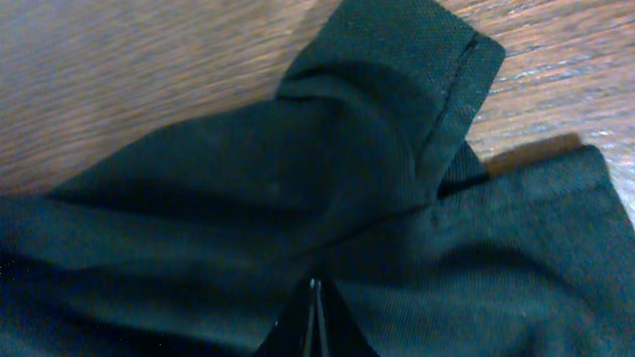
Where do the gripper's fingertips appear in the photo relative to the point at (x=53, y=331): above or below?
above
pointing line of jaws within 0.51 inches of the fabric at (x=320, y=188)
no
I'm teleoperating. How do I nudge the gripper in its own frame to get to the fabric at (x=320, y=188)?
right: 0.1 inches, up: 0.9 inches and forward: 1.0 inches
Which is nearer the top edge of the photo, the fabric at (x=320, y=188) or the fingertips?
the fabric at (x=320, y=188)
